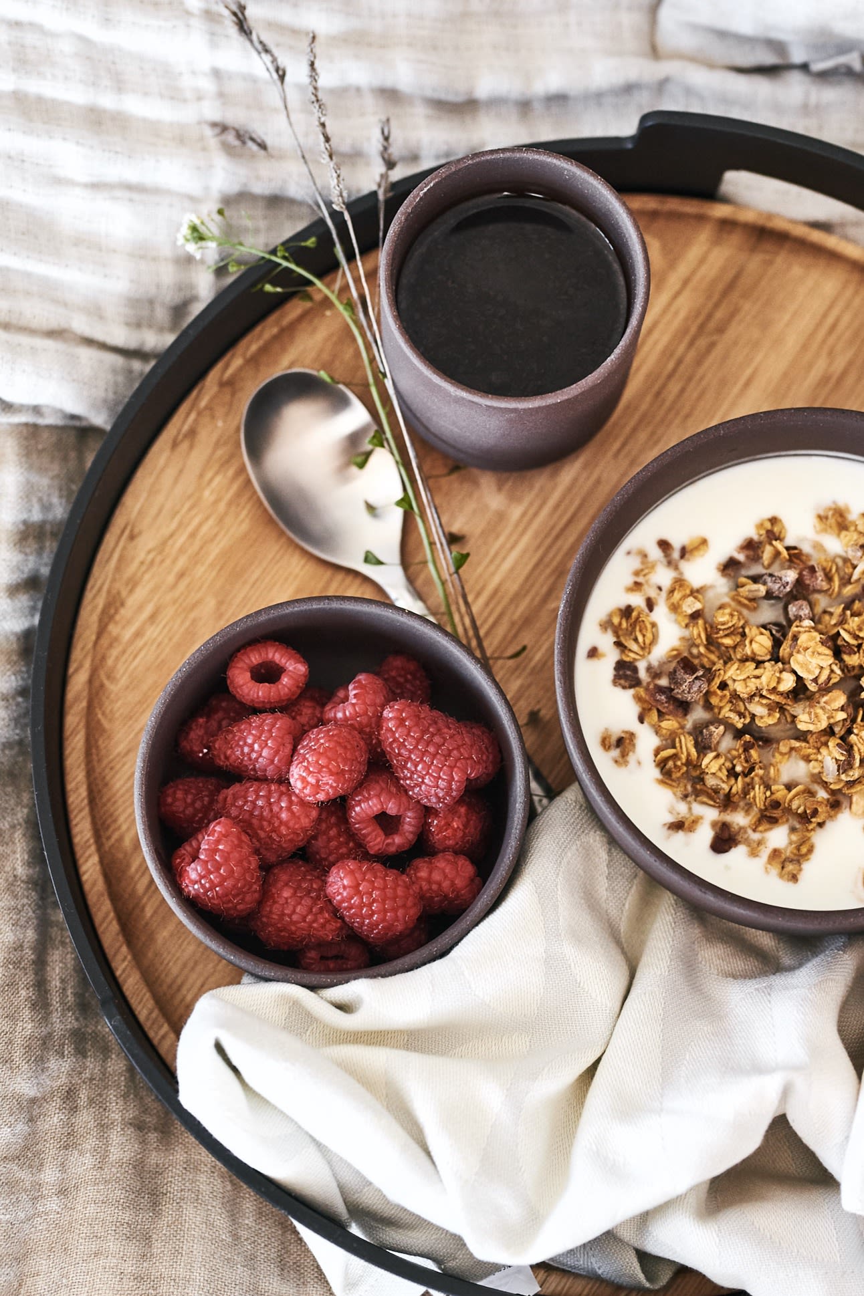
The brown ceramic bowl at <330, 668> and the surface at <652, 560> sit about 4in from each other.
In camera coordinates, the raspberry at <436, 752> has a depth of 18in.
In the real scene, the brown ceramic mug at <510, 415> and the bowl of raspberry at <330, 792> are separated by 4in, point to point.
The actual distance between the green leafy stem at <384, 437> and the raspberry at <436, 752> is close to 4in.
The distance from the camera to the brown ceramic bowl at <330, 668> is 20in.
